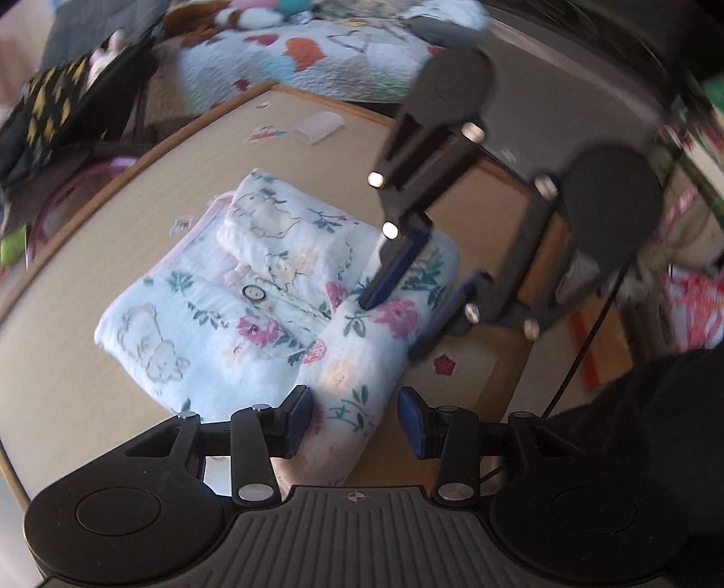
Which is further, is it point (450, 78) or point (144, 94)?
point (144, 94)

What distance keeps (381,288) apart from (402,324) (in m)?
0.02

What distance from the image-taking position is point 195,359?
168 millimetres

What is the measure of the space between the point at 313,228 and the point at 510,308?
135mm

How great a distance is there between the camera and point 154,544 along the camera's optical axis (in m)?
0.04

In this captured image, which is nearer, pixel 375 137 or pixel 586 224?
pixel 586 224

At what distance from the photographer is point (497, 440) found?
3.54 inches

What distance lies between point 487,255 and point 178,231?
0.826 ft

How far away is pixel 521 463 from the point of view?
67mm

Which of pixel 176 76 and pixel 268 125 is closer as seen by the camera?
pixel 268 125

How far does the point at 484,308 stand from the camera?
0.410ft

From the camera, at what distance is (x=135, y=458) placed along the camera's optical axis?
61 mm

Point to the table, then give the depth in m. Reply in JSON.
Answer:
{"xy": [91, 253], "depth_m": 0.229}

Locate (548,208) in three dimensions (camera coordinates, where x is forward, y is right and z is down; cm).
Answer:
(10.1, 6.6, -3.7)

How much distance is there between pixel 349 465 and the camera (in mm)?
141

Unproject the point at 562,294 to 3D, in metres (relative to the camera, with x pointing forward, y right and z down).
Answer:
(0.106, 0.073, -0.007)

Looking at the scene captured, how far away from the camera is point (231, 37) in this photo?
2.020 feet

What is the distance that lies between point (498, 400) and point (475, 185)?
0.659 ft
